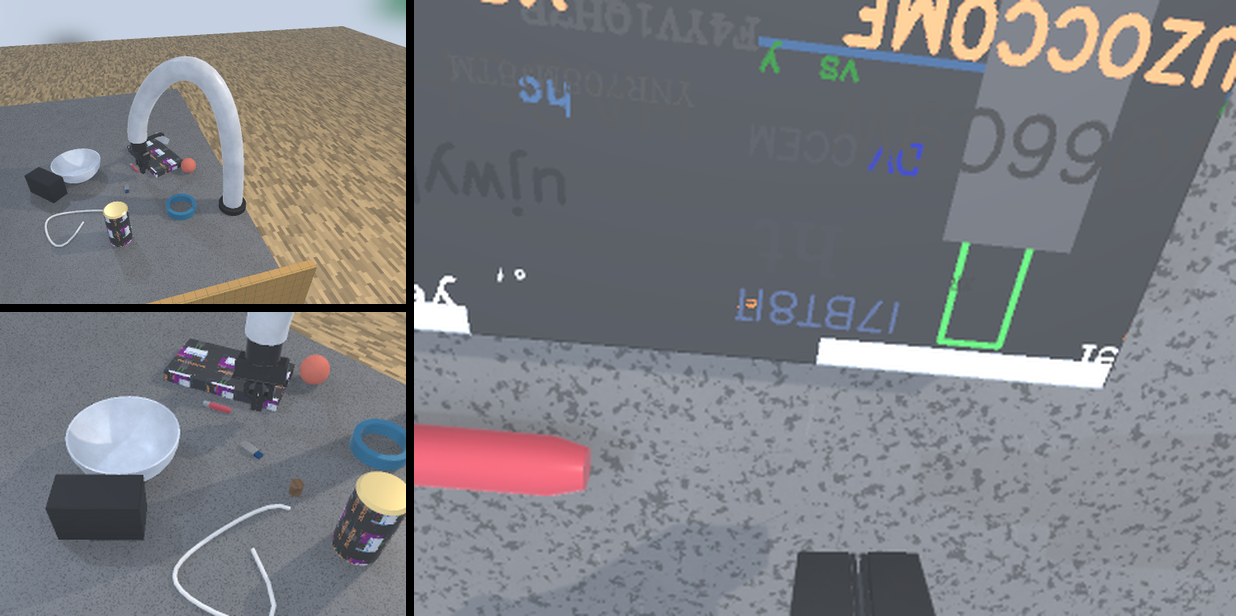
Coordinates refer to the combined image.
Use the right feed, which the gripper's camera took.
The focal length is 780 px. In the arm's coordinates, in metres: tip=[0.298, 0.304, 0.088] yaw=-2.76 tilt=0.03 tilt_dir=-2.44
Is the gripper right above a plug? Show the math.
Plug: at (423, 456)
Where the gripper would land: (844, 467)
Offset right in the picture ~ -0.071 m
Offset up in the picture ~ 0.010 m
Picture right, in the arm's axes = (cos(yaw), sin(yaw)) = (cos(-2.76), sin(-2.76)) = (-0.928, -0.372)
Picture up, in the arm's axes = (-sin(yaw), cos(yaw)) = (0.372, -0.928)
Move = offset right * picture right + offset up * picture up = -0.071 * (-0.928, -0.372) + 0.010 * (0.372, -0.928) = (0.070, 0.017) m
Goal = tip + move = (0.298, 0.304) + (0.070, 0.017) = (0.368, 0.321) m
Length of the move = sqrt(0.070**2 + 0.017**2) = 0.072 m
Lined up (within 0.02 m)? 0.072 >= 0.02, so no
